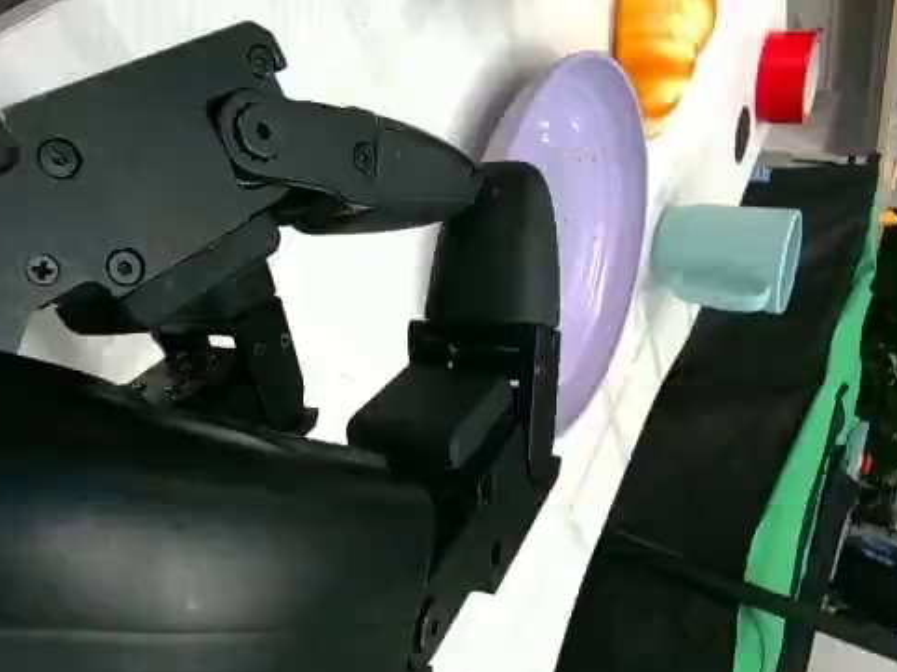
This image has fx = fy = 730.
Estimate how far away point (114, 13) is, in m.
0.17
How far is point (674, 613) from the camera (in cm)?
83.4
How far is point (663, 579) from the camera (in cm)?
85.8
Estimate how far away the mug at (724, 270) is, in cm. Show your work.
Real span ≈ 7.7 cm
Edge pixels: (723, 309), (728, 207)
Span in the image = sqrt((728 - 723)^2 + (309 - 207)^2) = 102 px
Distance from the camera = focal length * real span / span in the image = 730 * 7.7 / 102 = 55.1 cm
